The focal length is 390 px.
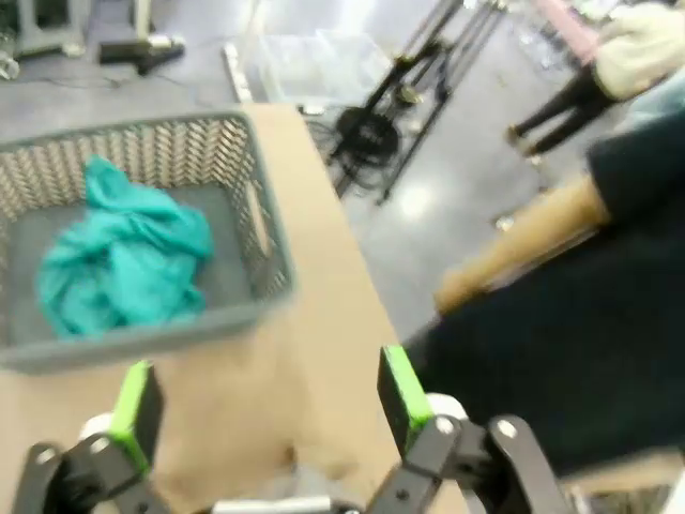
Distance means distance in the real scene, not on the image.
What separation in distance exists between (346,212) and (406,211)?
30.8 cm

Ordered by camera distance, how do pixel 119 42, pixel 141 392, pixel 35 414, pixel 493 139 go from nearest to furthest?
pixel 141 392 < pixel 35 414 < pixel 119 42 < pixel 493 139

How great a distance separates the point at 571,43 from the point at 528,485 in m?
4.04

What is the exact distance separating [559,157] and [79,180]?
10.125ft

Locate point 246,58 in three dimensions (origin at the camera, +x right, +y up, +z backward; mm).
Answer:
(-475, 1027, -1696)

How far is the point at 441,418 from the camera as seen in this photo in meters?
0.09

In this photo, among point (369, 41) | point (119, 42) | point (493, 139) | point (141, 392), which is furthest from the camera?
point (493, 139)

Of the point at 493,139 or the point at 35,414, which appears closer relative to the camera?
the point at 35,414

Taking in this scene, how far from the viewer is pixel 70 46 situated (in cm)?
136.6

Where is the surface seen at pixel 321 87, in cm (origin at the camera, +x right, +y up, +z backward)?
(-11.0, 93.2, -188.4)

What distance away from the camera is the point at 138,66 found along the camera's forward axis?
1.50m

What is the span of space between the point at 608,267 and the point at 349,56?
6.902ft

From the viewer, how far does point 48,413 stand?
294 millimetres

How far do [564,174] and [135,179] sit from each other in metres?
2.93

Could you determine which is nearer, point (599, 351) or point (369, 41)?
point (599, 351)

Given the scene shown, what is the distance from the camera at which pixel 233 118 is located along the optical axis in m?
0.38

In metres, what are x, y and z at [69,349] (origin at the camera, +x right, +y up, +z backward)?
(-0.205, -0.062, -0.236)

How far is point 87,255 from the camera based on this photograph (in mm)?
300

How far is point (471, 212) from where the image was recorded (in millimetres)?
1950

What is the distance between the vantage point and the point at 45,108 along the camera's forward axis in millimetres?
1277

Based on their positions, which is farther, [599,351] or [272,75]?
[272,75]

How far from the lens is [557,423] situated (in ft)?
1.30

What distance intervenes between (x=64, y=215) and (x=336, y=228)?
350 mm
